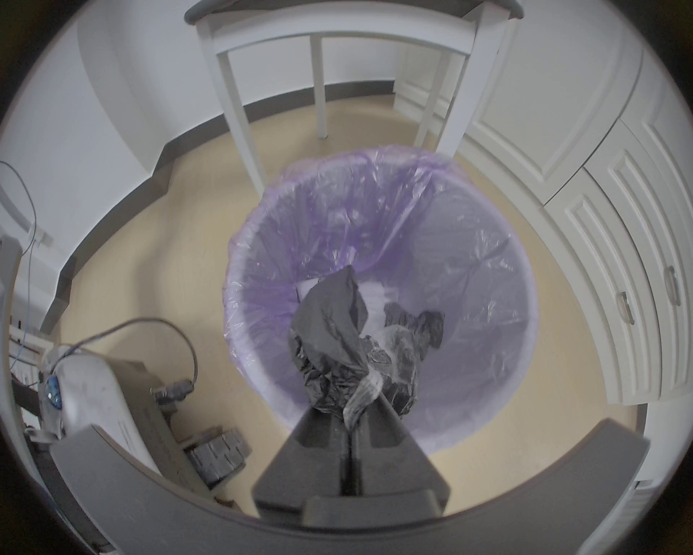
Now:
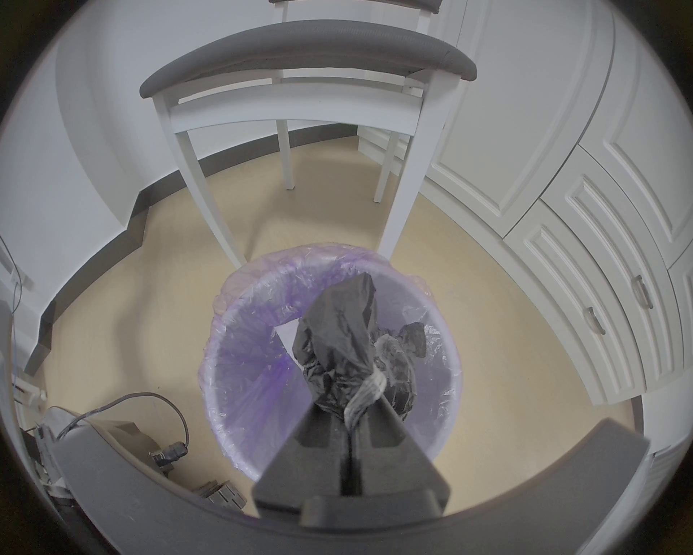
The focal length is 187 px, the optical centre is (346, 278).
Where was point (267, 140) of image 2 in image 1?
[300, 93]
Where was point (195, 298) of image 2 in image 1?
[220, 237]
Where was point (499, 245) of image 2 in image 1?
[539, 212]
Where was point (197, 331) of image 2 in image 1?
[219, 268]
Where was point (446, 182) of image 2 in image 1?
[488, 141]
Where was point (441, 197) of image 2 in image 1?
[482, 158]
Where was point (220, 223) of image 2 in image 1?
[253, 152]
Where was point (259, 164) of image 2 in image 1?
[290, 116]
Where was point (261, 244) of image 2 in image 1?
hidden
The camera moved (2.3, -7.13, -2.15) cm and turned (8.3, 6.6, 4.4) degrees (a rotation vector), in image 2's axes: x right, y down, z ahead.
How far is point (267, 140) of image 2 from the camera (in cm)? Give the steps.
In image 1: (300, 93)
Lens distortion: too large to triangulate
Depth ≈ 74.7 cm
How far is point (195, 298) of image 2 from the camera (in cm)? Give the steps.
In image 1: (220, 237)
Lens distortion: too large to triangulate
Depth ≈ 40.0 cm
